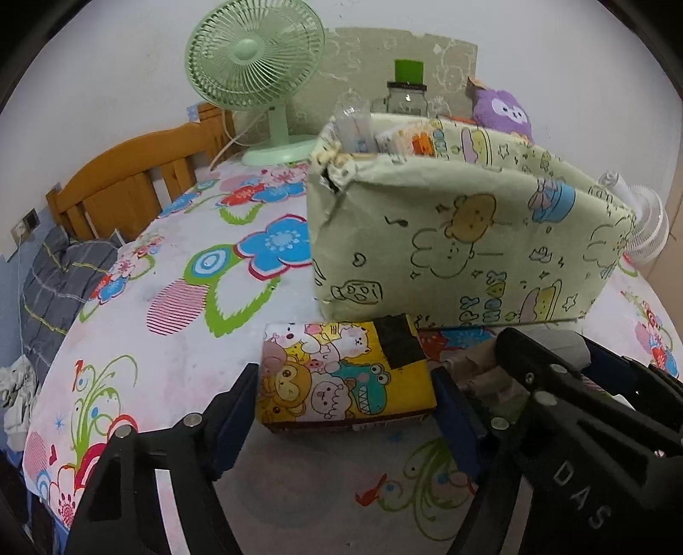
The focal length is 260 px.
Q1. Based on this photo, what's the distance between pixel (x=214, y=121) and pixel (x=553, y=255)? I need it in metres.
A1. Pixel (x=553, y=255) lies at a distance from pixel (x=214, y=121) of about 0.633 m.

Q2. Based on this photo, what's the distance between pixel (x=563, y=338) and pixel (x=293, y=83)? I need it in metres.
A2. Pixel (x=293, y=83) lies at a distance from pixel (x=563, y=338) of about 0.432 m.

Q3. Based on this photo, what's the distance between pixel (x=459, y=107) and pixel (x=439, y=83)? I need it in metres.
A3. Pixel (x=439, y=83) lies at a distance from pixel (x=459, y=107) of about 0.073 m.

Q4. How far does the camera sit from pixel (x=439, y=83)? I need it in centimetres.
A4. The distance from the camera to pixel (x=439, y=83) is 40.2 cm.

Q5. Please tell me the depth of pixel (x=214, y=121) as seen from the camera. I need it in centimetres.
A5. Pixel (x=214, y=121) lies at roughly 43.2 cm from the camera.

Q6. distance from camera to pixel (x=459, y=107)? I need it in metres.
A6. From where the picture was taken, pixel (x=459, y=107) is about 0.437 m away.

